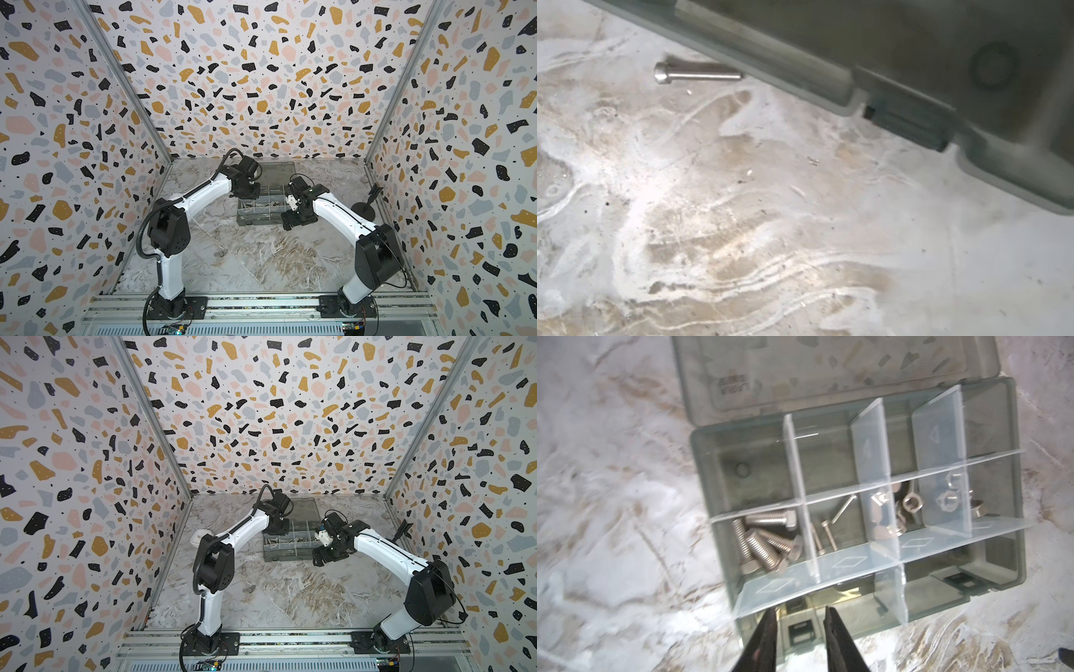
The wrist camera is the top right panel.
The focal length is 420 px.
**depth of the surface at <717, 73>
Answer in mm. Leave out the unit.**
165

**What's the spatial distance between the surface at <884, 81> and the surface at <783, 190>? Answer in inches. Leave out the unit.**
2.3

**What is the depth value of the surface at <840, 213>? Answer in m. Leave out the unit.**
0.178

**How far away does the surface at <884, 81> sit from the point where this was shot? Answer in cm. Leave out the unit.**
16.2

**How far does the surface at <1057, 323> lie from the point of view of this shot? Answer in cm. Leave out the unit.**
17.8

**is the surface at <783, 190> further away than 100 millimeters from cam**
Yes

